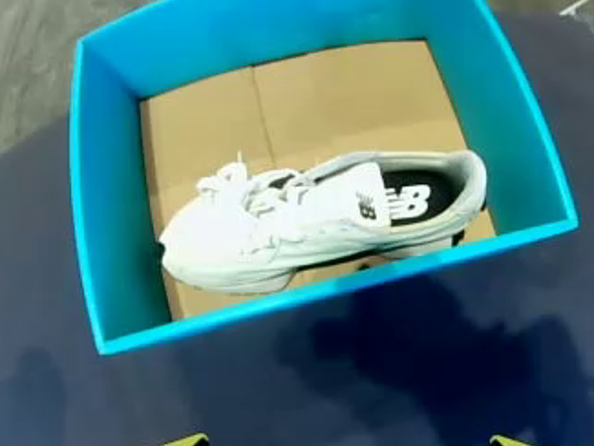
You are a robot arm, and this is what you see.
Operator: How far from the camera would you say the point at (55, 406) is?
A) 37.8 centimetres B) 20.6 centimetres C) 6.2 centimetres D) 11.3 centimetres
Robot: A) 37.8 centimetres
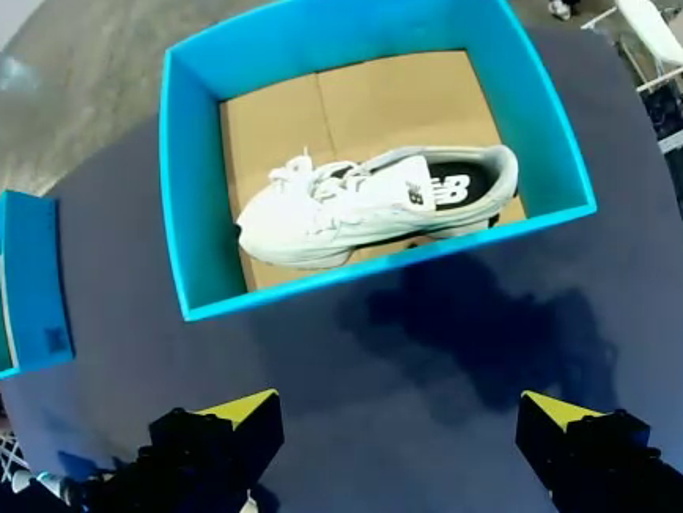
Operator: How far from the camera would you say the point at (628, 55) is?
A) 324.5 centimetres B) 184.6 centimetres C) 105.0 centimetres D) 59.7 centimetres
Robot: C) 105.0 centimetres
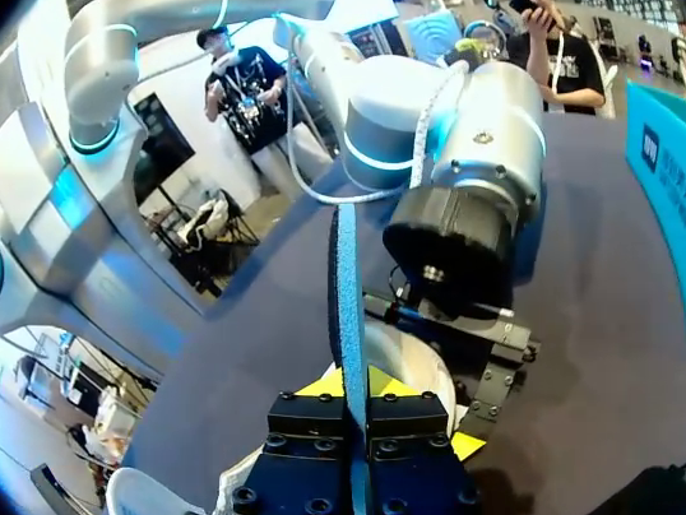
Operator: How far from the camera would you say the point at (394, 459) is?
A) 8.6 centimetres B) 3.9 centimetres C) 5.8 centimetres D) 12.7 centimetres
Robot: C) 5.8 centimetres
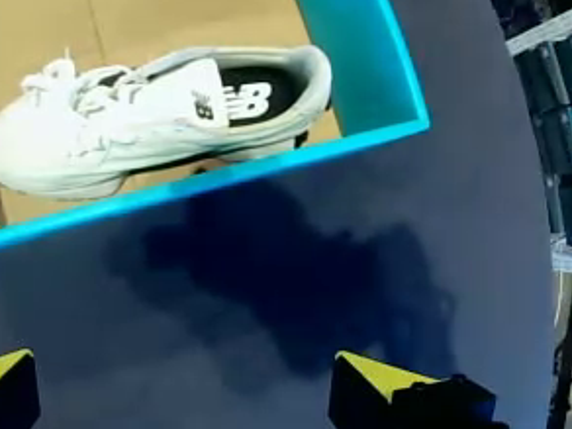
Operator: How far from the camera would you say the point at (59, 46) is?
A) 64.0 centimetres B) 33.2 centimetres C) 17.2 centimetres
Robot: B) 33.2 centimetres
